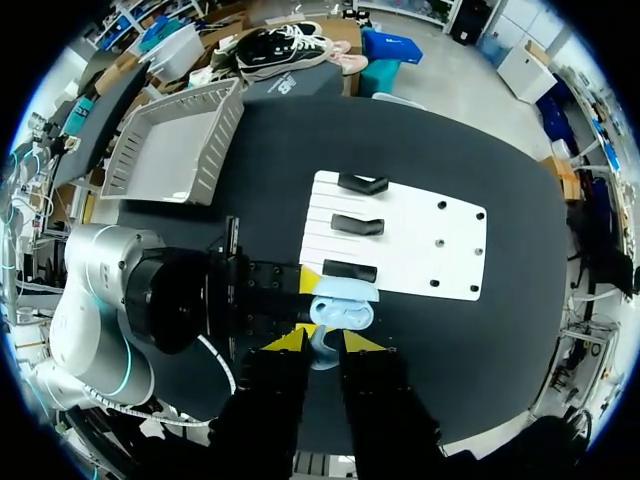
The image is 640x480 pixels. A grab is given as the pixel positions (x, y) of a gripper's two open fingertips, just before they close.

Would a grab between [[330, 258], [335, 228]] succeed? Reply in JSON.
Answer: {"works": false, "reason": "finger_hits_object"}

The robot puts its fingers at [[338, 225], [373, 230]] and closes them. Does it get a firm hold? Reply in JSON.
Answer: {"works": false, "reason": "too_narrow"}

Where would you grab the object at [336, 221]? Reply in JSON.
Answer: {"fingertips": [[353, 243], [357, 213]]}

